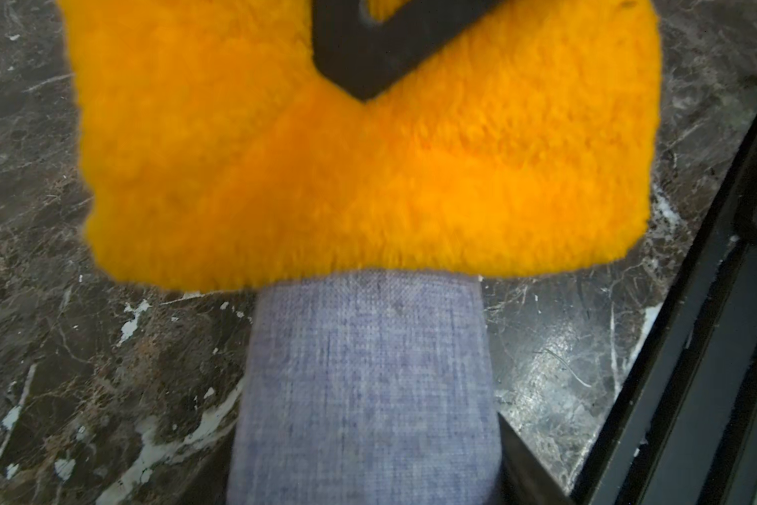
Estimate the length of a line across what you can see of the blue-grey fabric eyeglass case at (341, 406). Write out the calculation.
Physical size ~ 5.7 cm
Opposite edges: (240, 406), (496, 406)
Apparent size = 496 - 240 = 256 px
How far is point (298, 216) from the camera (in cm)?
7.1
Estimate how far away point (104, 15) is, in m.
0.06
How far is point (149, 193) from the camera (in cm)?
6.8
